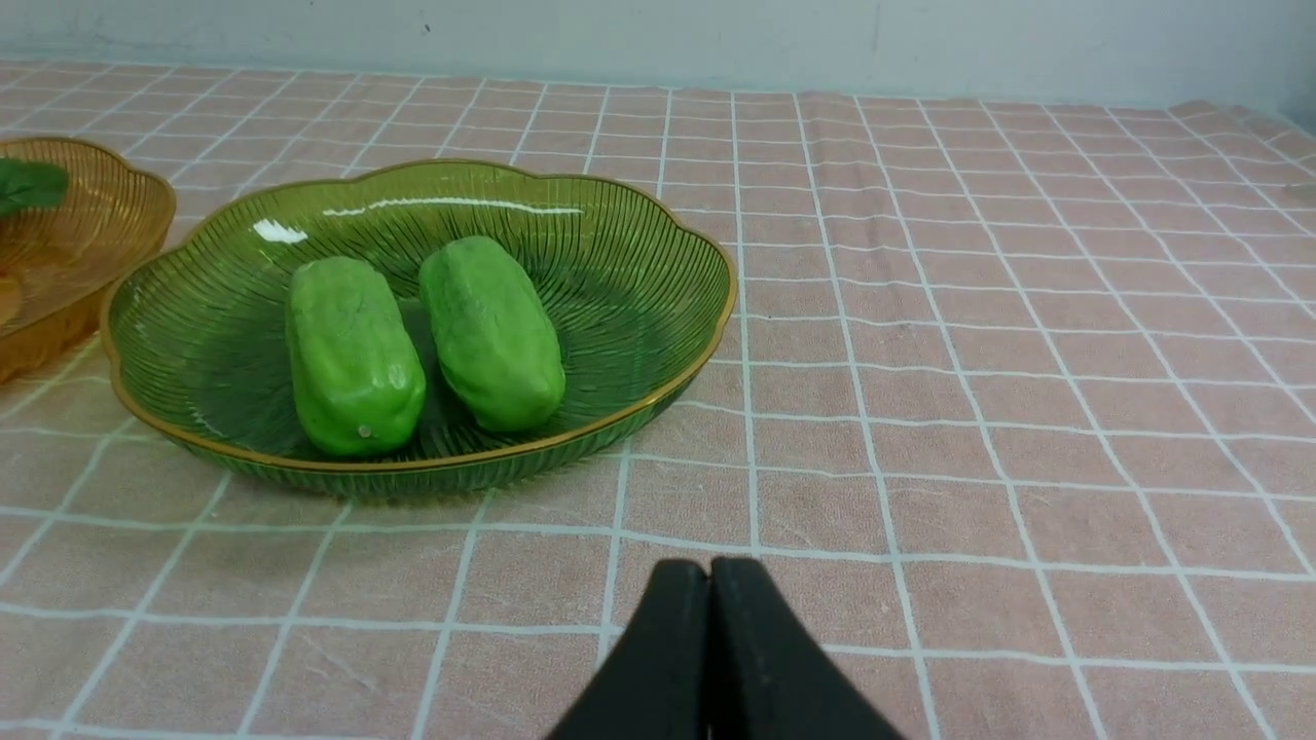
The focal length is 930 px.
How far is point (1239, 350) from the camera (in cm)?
44.6
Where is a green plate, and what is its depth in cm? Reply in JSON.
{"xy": [632, 275], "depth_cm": 45.8}
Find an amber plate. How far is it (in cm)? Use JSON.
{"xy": [70, 245], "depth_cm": 47.5}
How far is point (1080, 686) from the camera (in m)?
0.283
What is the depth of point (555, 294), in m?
0.459
